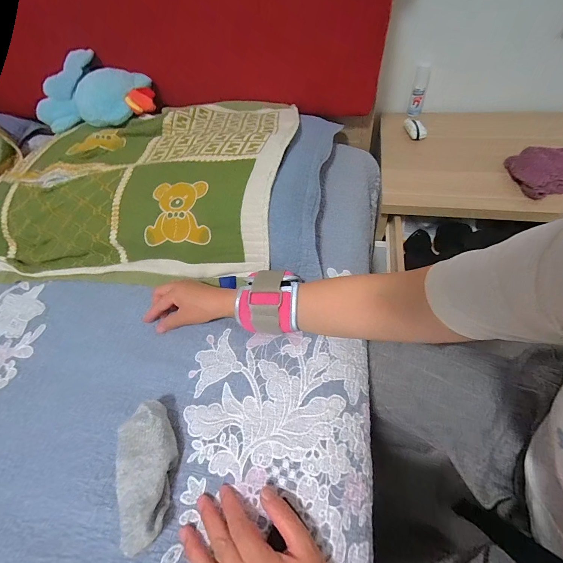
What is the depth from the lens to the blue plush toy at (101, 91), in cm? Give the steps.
Edges: (42, 87), (151, 87)
Physical size parallel to the image plane ≈ 23.6 cm
Apparent size = 151 − 42 = 109 px
Focal length ≈ 280 px
Distance = focal length × physical size ÷ apparent size = 280 × 23.6 ÷ 109 = 60.6 cm
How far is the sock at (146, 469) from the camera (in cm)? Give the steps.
Edges: (150, 400), (142, 551)
Physical size parallel to the image plane ≈ 16.6 cm
Apparent size = √((150 − 142)² + (551 − 400)²) = 151 px
Distance = focal length × physical size ÷ apparent size = 280 × 16.6 ÷ 151 = 30.8 cm
